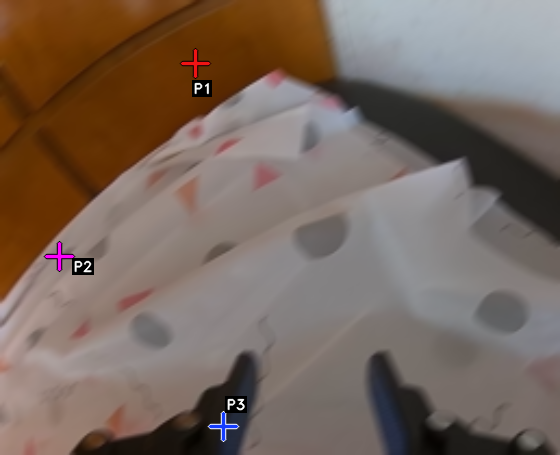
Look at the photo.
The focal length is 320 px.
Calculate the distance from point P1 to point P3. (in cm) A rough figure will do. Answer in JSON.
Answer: {"value_cm": 39}
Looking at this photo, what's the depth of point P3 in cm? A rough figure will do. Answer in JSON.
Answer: {"value_cm": 7}
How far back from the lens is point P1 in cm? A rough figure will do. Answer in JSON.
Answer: {"value_cm": 35}
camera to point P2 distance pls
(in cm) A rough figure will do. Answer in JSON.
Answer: {"value_cm": 34}
